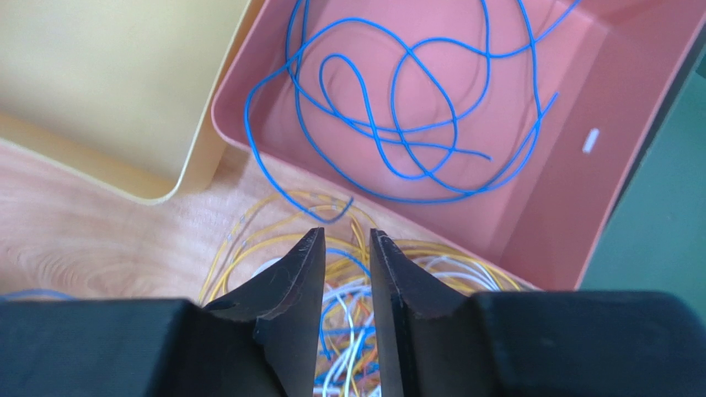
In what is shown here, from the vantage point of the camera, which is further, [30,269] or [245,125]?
[30,269]

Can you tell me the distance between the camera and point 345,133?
0.23m

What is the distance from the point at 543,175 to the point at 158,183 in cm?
23.8

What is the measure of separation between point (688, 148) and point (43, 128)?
424 millimetres

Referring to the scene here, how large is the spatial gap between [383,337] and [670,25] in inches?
8.98

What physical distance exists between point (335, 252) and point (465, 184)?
0.10 m

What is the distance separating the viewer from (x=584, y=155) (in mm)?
206

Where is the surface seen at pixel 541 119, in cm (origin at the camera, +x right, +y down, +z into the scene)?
(13.0, -5.2, 23.7)

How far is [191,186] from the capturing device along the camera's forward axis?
17.9cm

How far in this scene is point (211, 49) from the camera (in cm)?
21.4

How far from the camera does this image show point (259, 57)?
185mm

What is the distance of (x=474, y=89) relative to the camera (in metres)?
0.23

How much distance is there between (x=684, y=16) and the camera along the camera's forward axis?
18.2cm

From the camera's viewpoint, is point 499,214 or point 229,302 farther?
point 499,214

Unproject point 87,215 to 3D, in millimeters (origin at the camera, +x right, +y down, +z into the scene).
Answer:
(-158, 11, 213)

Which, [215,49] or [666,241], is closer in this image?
[215,49]

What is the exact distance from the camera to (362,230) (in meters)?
0.23
